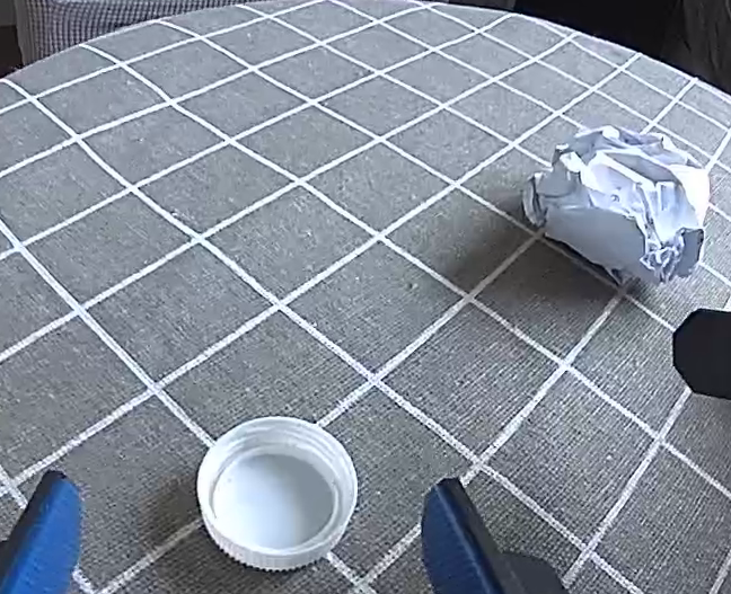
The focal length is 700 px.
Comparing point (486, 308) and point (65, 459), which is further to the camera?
point (486, 308)

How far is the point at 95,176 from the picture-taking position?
0.671 feet

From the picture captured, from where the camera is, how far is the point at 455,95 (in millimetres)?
275

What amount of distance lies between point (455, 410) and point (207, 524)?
6.5 centimetres

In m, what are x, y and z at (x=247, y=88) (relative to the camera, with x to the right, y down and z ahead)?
(-0.044, -0.080, 0.255)

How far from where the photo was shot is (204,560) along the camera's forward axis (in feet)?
0.418

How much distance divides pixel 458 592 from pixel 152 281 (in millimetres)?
118

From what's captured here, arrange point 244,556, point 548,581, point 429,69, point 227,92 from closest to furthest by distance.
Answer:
point 548,581 → point 244,556 → point 227,92 → point 429,69

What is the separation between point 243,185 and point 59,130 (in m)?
0.070

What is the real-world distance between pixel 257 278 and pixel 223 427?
4.8 cm

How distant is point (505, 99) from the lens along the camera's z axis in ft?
0.915

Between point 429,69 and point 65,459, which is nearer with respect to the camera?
point 65,459

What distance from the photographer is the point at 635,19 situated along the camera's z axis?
1.512m

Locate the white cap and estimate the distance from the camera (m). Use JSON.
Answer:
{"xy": [275, 491], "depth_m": 0.140}

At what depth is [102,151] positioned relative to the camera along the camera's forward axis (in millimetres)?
213

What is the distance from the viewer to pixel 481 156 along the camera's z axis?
244 millimetres

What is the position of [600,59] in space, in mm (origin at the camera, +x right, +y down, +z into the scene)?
(126, -122, 334)

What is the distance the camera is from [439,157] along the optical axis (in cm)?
23.9
